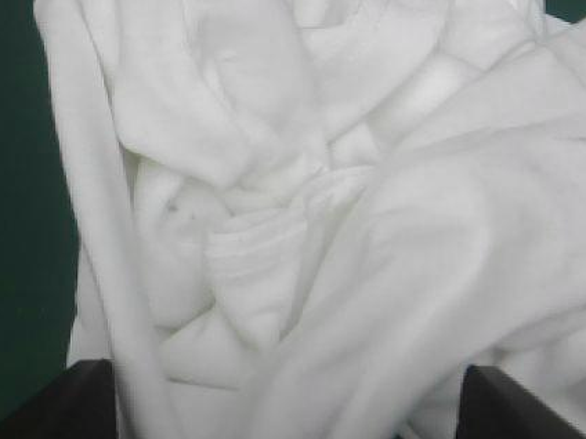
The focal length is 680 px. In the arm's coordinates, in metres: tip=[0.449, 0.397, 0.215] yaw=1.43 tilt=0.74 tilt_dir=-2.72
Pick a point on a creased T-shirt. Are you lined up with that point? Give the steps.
Creased T-shirt: pixel (307, 193)
Where the gripper would land, going straight down: (302, 410)
Offset right in the image ≈ -0.006 m
Offset up in the image ≈ 0.048 m
Image right, in the arm's axes = (cos(yaw), sin(yaw)) = (cos(1.43), sin(1.43)) = (0.140, 0.990)
Image up, in the arm's axes = (-sin(yaw), cos(yaw)) = (-0.990, 0.140)
Move = offset right · image right + offset up · image up = -0.006 · (0.140, 0.990) + 0.048 · (-0.990, 0.140) = (-0.048, 0.001) m
Goal = tip + move = (0.449, 0.397) + (-0.048, 0.001) = (0.401, 0.398) m
Length of the move = √((-0.048)² + 0.001²) = 0.048 m
Lined up (within 0.02 m)? 0.048 ≥ 0.02, so no
